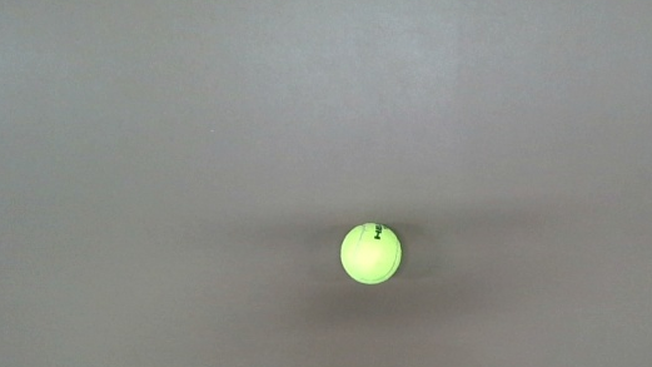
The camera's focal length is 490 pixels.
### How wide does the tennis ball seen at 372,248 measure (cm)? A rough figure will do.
Looks like 6 cm.

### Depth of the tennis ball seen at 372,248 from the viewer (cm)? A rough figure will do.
Its depth is about 50 cm.

